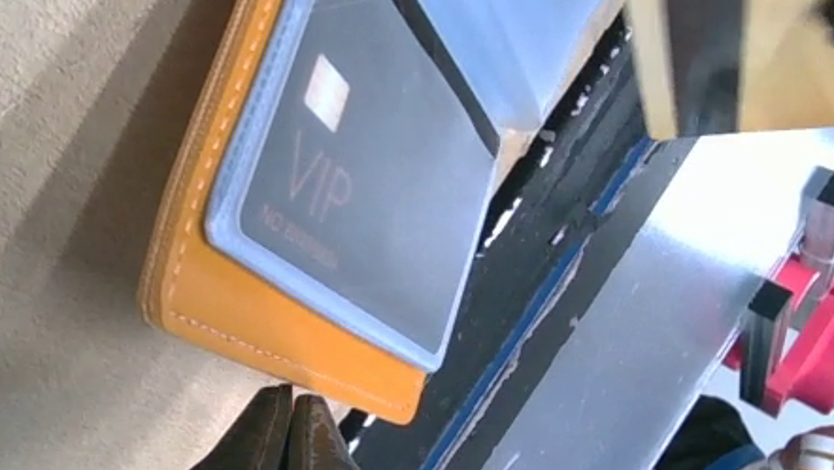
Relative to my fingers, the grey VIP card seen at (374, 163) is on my right.
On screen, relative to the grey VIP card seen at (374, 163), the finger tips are lower.
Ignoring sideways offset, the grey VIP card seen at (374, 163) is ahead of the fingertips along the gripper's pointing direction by 2.8 cm.
